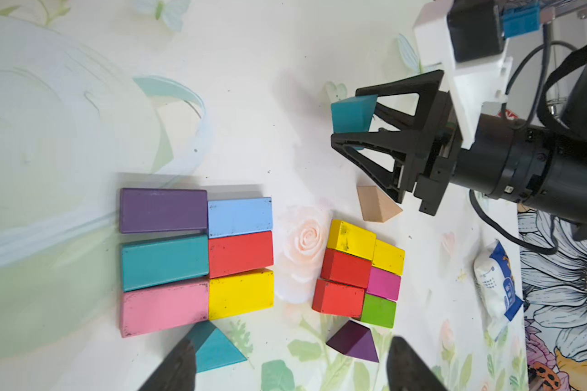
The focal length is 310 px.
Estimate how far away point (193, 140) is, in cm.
25.6
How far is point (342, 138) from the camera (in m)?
0.28
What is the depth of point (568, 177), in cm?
21.7
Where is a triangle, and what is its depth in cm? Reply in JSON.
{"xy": [351, 339], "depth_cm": 32.2}
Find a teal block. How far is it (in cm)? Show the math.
Position in the image: (160, 262)
Endpoints: (162, 240), (167, 282)
Size in pixels = sqrt((167 - 162)^2 + (282 - 240)^2) = 42 px
Actual size: about 2.9 cm
Depth = focal length * actual size / size in pixels = 310 * 2.9 / 42 = 21.4 cm
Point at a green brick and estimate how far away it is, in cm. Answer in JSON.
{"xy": [378, 309], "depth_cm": 36.0}
